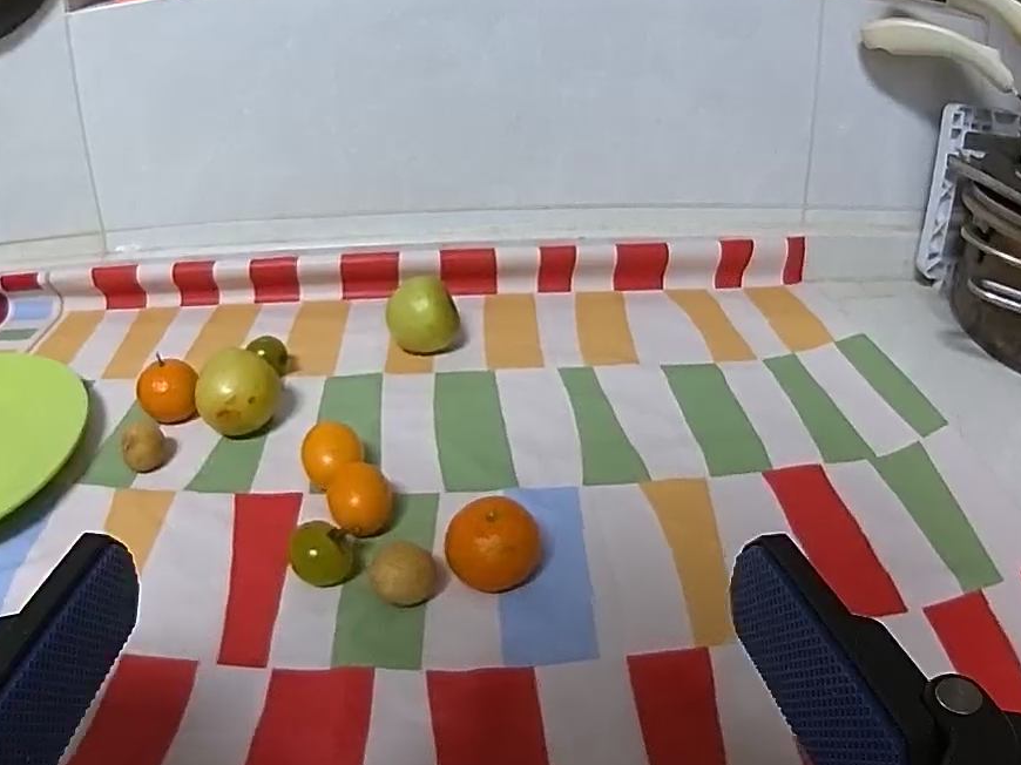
Suppose another picture is butted against this photo's left edge. Is the large pale green fruit near 237,392 nearer that shared border than the opposite edge?
(A) yes
(B) no
(A) yes
To push the large pale green fruit near 237,392 aside, should the gripper travel along the left or right part of the frame?
(A) left
(B) right
(A) left
